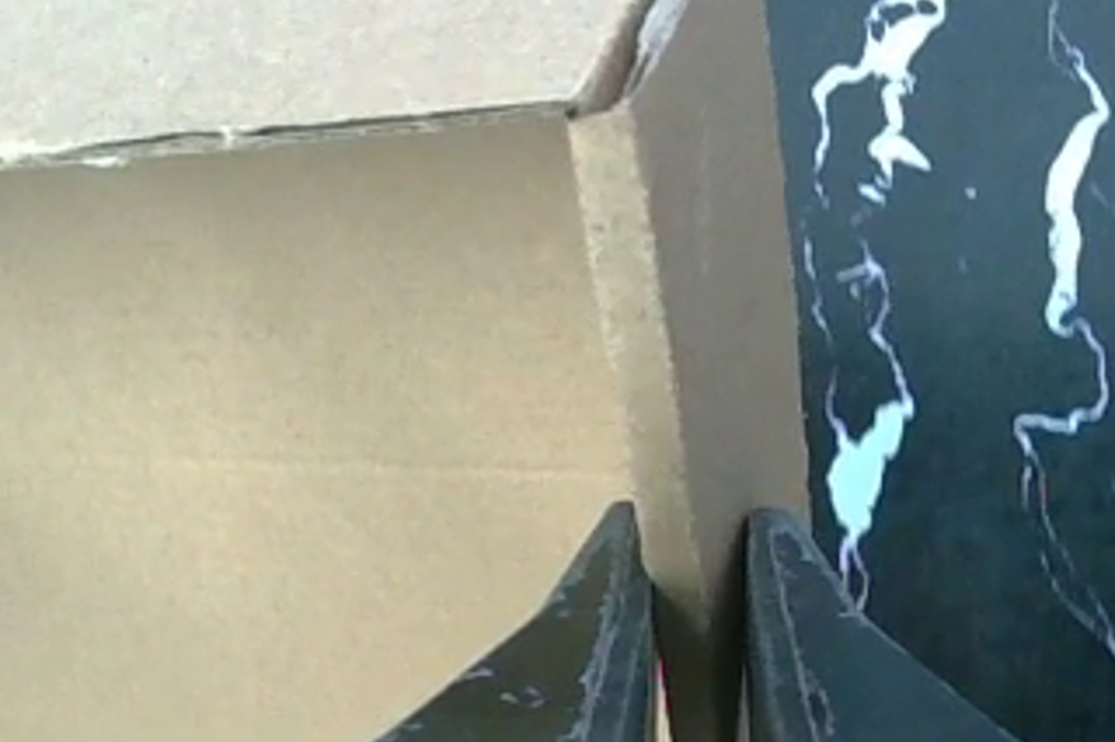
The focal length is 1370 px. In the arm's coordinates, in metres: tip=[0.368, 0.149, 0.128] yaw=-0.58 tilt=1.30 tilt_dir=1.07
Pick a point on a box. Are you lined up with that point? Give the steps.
Box: at (109, 384)
Spot straight below the gripper: (697, 541)
Offset right in the picture ≈ -0.099 m
Offset up in the picture ≈ 0.039 m
Picture right, in the arm's axes = (cos(yaw), sin(yaw)) = (cos(-0.58), sin(-0.58)) = (0.836, -0.548)
Picture up, in the arm's axes = (-sin(yaw), cos(yaw)) = (0.548, 0.836)
Move = offset right × picture right + offset up × picture up = -0.099 × (0.836, -0.548) + 0.039 × (0.548, 0.836) = (-0.061, 0.087) m
Goal = tip + move = (0.368, 0.149) + (-0.061, 0.087) = (0.307, 0.236) m
Distance to move = √((-0.061)² + 0.087²) = 0.106 m
Lined up (within 0.02 m)? 0.106 ≥ 0.02, so no
